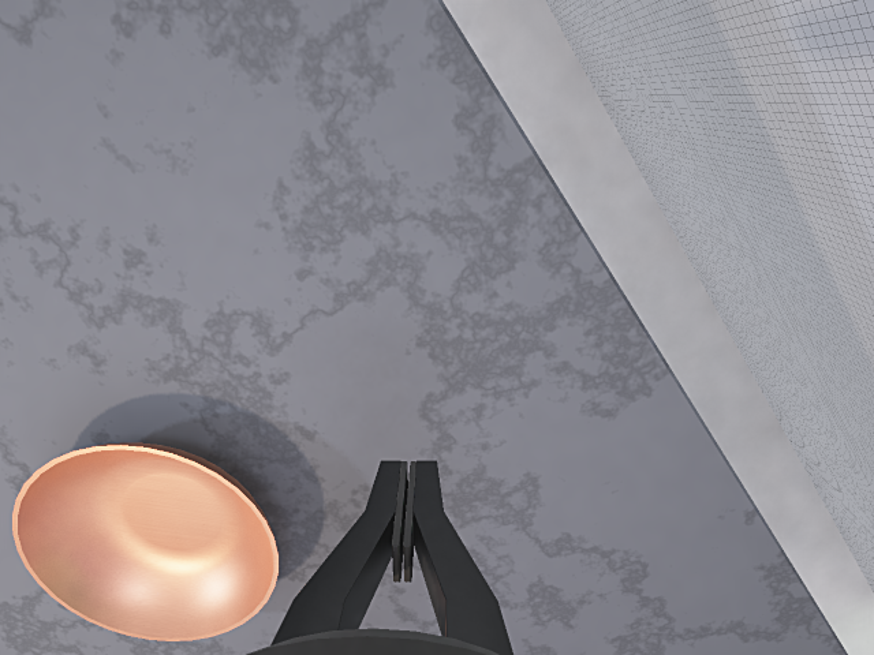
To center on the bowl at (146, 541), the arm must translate left.
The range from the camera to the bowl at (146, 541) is 373 millimeters.
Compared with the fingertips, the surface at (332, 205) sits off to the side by 49 millimeters to the left.
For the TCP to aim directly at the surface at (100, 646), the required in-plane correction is 260 millimeters to the left and 293 millimeters down.
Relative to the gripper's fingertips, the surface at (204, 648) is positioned 178 millimeters to the left, 296 millimeters down and 157 millimeters forward.
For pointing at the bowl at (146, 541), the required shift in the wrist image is down.
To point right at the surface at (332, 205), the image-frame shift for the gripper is up.
